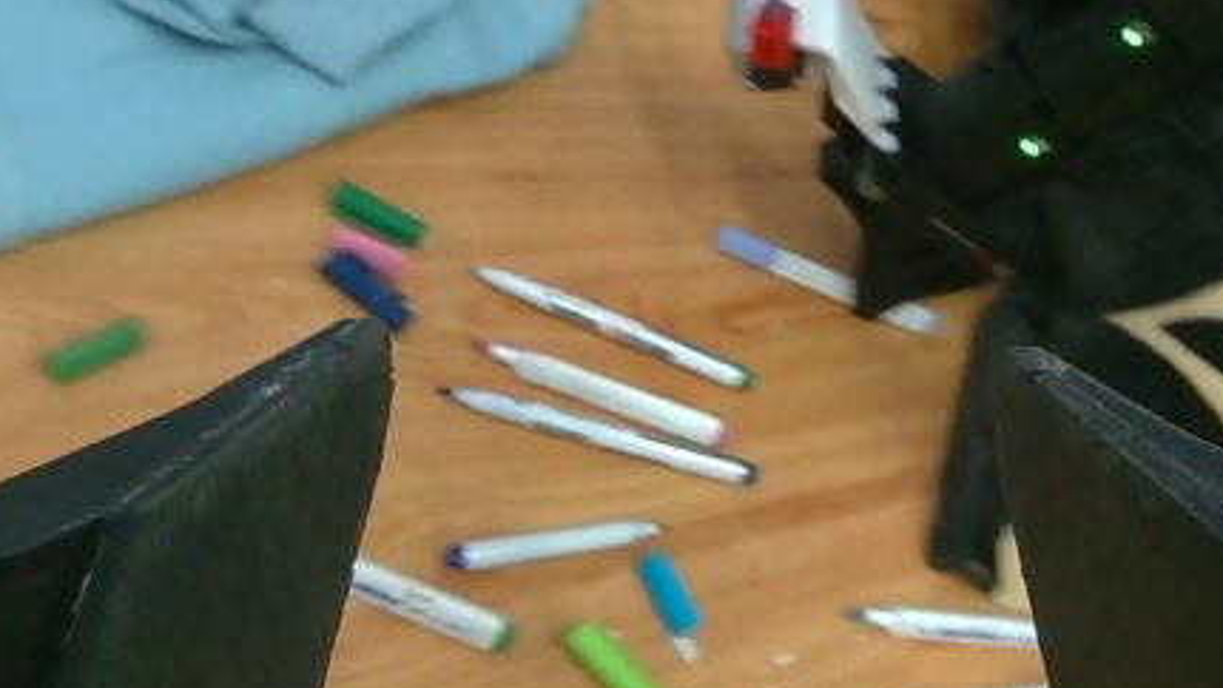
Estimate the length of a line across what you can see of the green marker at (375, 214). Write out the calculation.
Physical size: about 4.0 cm
Edge pixels: (334, 193), (422, 240)
Size in the image = sqrt((422 - 334)^2 + (240 - 193)^2) = 100 px
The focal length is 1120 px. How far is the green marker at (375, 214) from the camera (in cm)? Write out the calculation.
Depth = focal length * physical size / size in the image = 1120 * 4.0 / 100 = 44.8 cm
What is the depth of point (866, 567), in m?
0.47
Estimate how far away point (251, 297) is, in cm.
41.8
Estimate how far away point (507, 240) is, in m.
0.48
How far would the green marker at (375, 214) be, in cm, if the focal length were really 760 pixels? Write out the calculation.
Depth = focal length * physical size / size in the image = 760 * 4.0 / 100 = 30.4 cm
